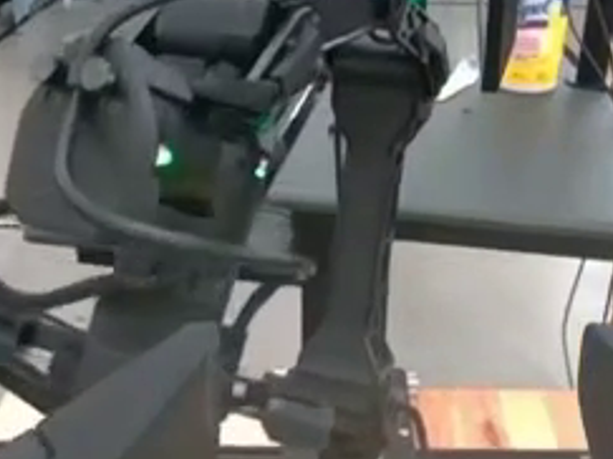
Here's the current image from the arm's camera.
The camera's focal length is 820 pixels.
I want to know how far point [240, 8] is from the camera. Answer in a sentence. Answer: The distance from the camera to point [240, 8] is 15.4 in.
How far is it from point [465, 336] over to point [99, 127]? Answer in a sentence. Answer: The straight-line distance between point [465, 336] and point [99, 127] is 83.2 in.
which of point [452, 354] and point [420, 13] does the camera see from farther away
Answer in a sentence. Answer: Comparing how far point [452, 354] and point [420, 13] are from the camera, the farther is point [452, 354].
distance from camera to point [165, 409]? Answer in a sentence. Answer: The depth of point [165, 409] is 3.1 in.
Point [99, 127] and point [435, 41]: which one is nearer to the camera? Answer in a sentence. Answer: Checking point [99, 127] against point [435, 41], the one with less depth is point [99, 127].
